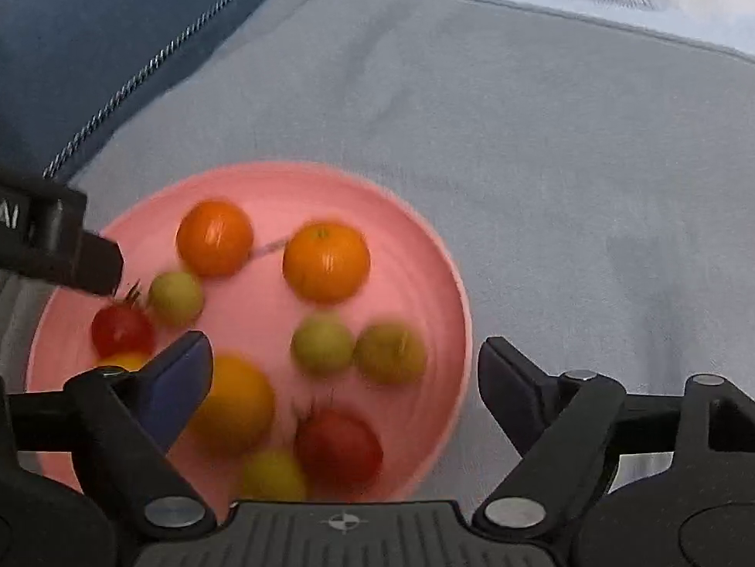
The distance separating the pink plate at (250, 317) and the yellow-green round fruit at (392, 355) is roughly 74 millimetres.
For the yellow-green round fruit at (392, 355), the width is 29 millimetres.
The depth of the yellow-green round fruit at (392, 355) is 223 millimetres.
